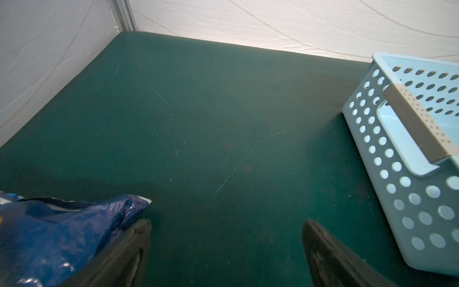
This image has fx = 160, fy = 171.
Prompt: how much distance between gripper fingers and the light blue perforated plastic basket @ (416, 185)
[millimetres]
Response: 165 mm

